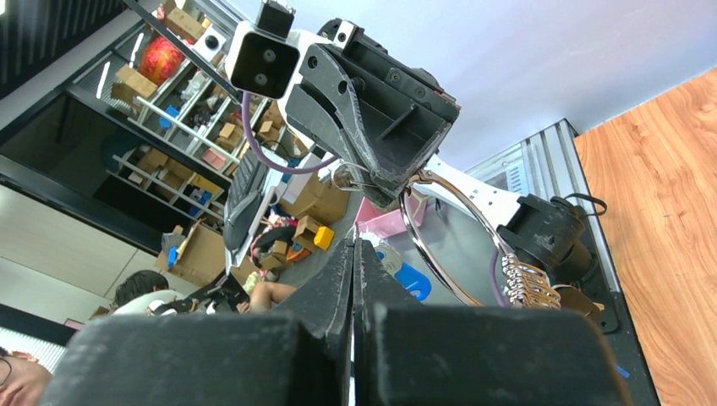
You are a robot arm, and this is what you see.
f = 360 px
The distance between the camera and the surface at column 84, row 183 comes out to 3.8 meters.
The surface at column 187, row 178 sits 4.2 meters from the camera.
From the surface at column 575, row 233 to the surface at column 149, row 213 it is 4.5 meters.
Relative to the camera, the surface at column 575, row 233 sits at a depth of 0.4 meters.
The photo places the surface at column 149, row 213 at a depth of 4.1 meters.
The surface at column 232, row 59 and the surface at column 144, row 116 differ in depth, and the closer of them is the surface at column 232, row 59.
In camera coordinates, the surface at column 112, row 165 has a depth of 4.0 meters.
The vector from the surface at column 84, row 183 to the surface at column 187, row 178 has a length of 1.0 meters.
